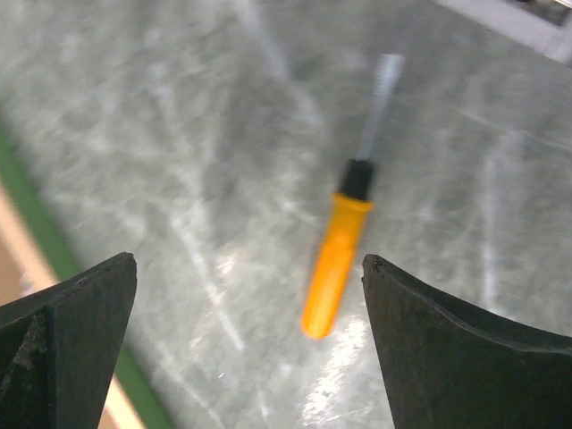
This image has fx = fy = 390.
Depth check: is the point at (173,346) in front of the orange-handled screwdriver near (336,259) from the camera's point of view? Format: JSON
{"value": false}
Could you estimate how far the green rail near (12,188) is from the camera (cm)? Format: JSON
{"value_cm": 19.2}
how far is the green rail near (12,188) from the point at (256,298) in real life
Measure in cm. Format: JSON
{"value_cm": 14.0}
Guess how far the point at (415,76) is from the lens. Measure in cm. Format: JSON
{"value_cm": 16.9}
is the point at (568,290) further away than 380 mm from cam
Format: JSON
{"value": false}
